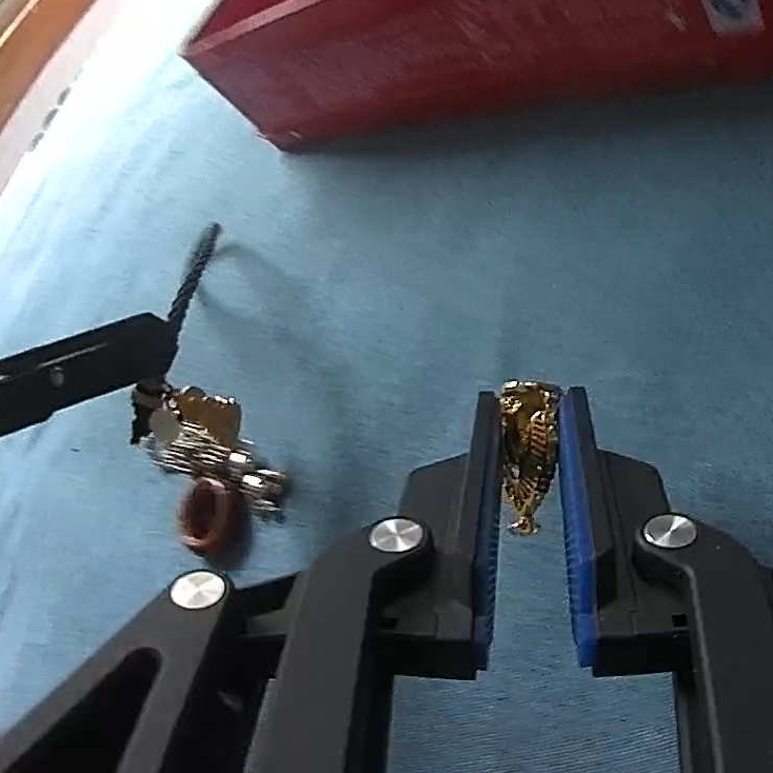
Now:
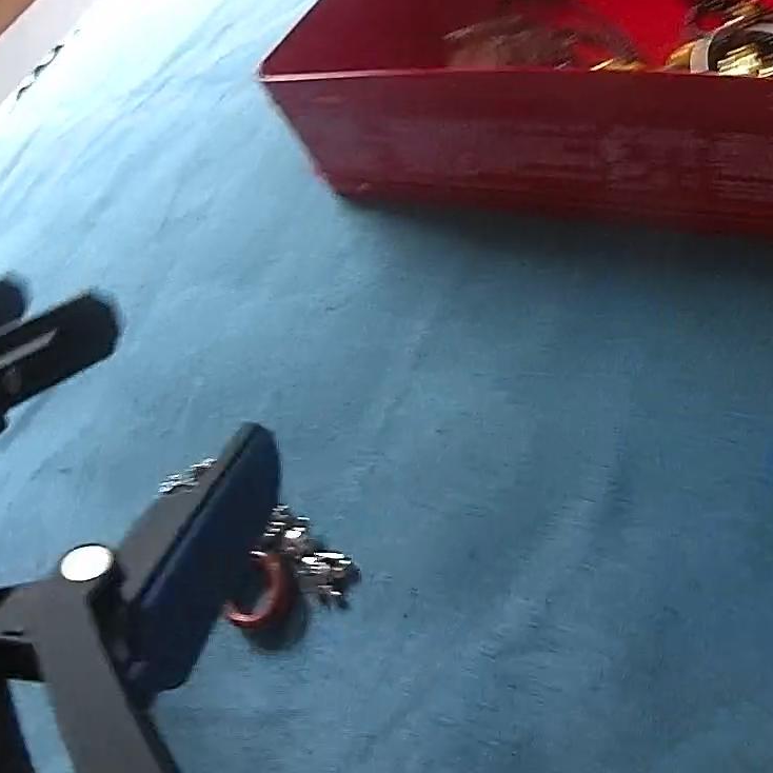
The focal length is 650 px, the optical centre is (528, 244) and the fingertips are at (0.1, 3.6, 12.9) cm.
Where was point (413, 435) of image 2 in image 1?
[333, 345]
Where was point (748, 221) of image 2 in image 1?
[629, 71]
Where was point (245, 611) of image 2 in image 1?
[200, 536]
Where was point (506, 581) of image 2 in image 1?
[409, 469]
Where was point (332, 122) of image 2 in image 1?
[246, 78]
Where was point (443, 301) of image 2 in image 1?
[358, 218]
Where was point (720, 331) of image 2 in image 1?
[609, 184]
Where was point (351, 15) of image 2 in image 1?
out of view
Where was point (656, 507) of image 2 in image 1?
[544, 372]
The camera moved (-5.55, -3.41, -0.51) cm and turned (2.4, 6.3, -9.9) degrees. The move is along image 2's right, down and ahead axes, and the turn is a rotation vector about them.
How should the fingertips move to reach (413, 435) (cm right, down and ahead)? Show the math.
Same point in image 1: (333, 345)
Lens distortion: small
Without the rotation = (333, 345) rotated by (-2.4, -6.3, 9.9) degrees = (233, 335)
Disparity in x = 233 - 413 = -180 px
Pixels from centre = 233 - 528 = -295 px
Depth = (focal length · move right - pixels from centre · move ahead) / disparity = (650 · (-5.55) - (-295) · (-0.51)) / (-180) = (-3607.5 - 150.45) / (-180) = -3757.95 / (-180) = 20.9 cm
Right of the camera ≈ -3.9 cm
Down from the camera ≈ 6.4 cm
From the fingertips = (right, down, depth) - fingertips = (-3.9, 6.4, 20.9) - (0.1, 3.6, 12.9) = (-4.0, 2.8, 8.0) cm
Between the fingers? no
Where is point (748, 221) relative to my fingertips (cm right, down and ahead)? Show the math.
Same point in image 1: (629, 71)
Lens distortion: small
Without the rotation = (629, 71) rotated by (-2.4, -6.3, 9.9) degrees = (582, 115)
Disparity in x = 582 - 748 = -166 px
Pixels from centre = 582 - 528 = 54 px
Depth = (focal length · move right - pixels from centre · move ahead) / disparity = (650 · (-5.55) - 54 · (-0.51)) / (-166) = (-3607.5 - (-27.54)) / (-166) = -3579.96 / (-166) = 21.6 cm
Right of the camera ≈ 7.6 cm
Down from the camera ≈ -0.8 cm
From the fingertips = (right, down, depth) - fingertips = (7.6, -0.8, 21.6) - (0.1, 3.6, 12.9) = (7.5, -4.4, 8.7) cm
Between the fingers? no
